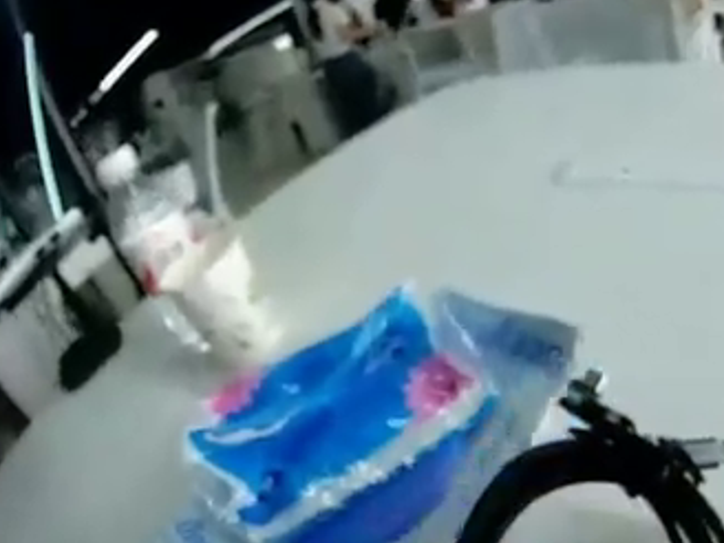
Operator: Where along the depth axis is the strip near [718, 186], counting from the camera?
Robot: About 0.286 metres from the camera.
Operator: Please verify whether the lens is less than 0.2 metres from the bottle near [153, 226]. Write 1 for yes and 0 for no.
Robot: 0
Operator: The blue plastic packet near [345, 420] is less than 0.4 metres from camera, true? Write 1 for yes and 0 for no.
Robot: 1
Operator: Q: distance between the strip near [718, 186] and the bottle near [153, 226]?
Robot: About 0.430 metres.
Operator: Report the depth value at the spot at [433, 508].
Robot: 0.166 metres.
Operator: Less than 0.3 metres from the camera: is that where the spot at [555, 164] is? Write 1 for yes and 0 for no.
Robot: 0
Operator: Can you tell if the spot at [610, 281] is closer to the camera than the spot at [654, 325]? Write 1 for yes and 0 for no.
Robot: 0
